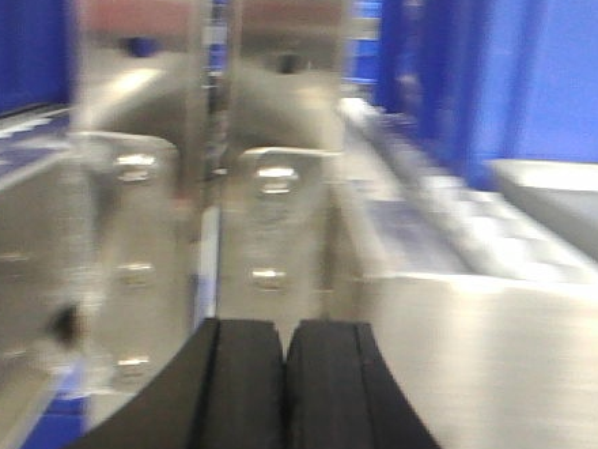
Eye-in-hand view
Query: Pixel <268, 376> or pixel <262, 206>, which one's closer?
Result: Pixel <268, 376>
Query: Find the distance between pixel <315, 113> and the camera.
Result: About 0.28 m
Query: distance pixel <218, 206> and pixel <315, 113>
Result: About 0.06 m
